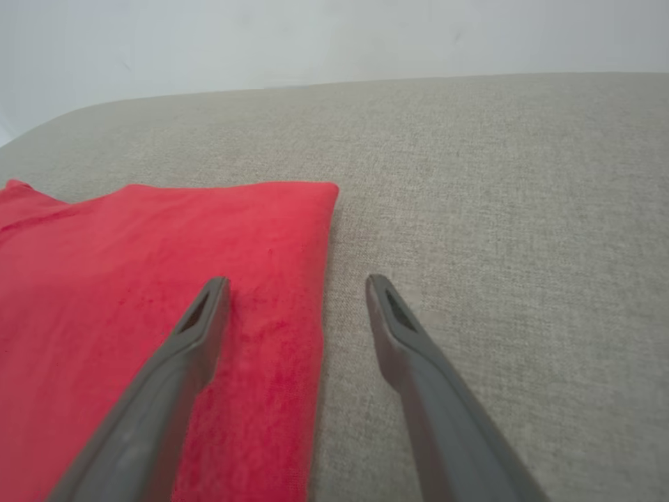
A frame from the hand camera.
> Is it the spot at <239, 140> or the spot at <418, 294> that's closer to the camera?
spot at <418, 294>
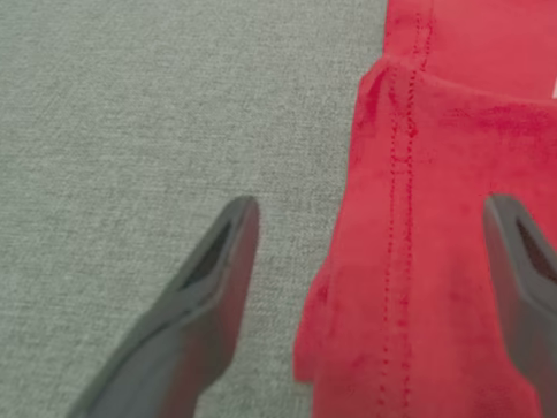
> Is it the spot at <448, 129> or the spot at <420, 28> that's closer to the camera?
spot at <448, 129>
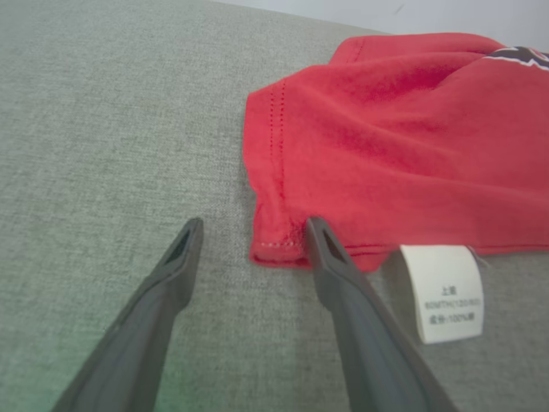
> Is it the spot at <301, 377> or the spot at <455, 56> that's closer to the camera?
spot at <301, 377>
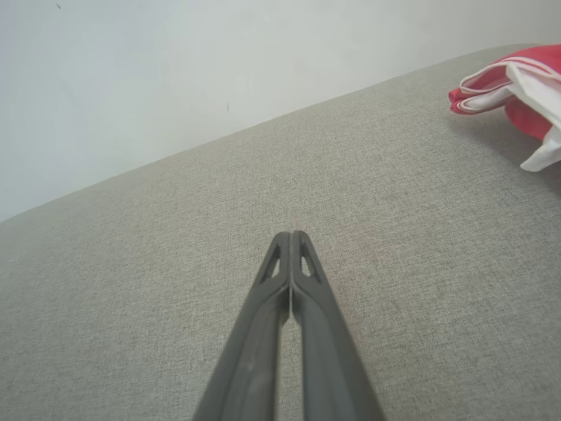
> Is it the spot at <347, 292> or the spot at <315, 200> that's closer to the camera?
spot at <347, 292>
